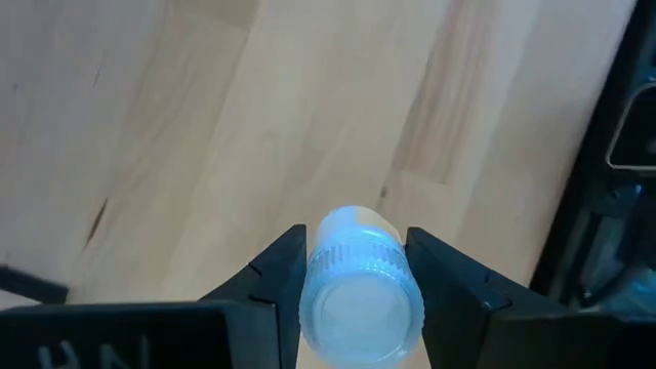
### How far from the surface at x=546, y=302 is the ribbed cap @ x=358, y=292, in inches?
Best guess: 1.5 in.

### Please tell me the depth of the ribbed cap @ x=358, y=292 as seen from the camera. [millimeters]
Roughly 78 mm from the viewpoint.

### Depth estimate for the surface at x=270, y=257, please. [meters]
That's 0.080 m.

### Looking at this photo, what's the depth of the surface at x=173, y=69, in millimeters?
173 mm.

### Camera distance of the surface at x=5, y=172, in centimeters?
Its depth is about 17.3 cm.

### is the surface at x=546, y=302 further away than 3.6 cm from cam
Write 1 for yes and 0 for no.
1

